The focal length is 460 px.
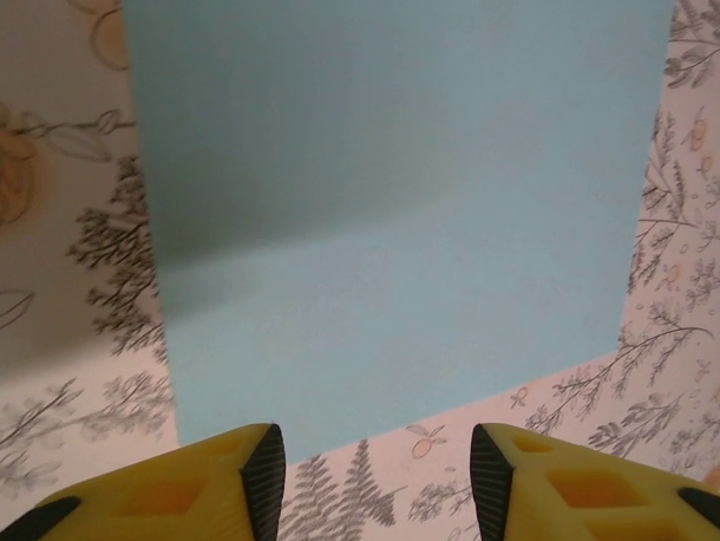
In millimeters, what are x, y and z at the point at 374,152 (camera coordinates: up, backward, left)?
(34, -133, -4)

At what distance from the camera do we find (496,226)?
0.162 m

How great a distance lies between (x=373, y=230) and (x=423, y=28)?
0.194 feet

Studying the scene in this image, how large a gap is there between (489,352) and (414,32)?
0.115 metres

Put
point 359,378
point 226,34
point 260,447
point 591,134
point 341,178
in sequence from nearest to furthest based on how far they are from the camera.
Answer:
point 260,447 < point 226,34 < point 341,178 < point 359,378 < point 591,134

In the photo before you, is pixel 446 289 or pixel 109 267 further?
pixel 446 289

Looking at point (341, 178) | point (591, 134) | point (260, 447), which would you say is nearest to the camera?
point (260, 447)

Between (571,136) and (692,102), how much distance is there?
79mm

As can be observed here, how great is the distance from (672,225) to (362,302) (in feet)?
0.556

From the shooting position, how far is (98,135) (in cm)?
10.1

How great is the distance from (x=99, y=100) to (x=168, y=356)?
0.204 ft

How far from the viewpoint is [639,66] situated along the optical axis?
178 mm

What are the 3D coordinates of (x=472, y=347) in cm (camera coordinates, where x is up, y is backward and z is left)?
(-2.9, -17.2, -4.3)

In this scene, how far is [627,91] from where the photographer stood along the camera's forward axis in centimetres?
17.8

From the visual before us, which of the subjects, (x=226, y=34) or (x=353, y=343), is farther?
(x=353, y=343)

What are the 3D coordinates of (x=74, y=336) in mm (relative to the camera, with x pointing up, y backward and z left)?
(-15, -108, 67)

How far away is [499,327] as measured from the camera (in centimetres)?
17.7

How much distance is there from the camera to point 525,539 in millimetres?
62

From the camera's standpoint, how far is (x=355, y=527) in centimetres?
16.7

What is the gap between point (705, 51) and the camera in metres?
0.195

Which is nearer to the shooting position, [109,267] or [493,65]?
[109,267]

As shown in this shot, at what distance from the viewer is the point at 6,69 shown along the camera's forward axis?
91 mm
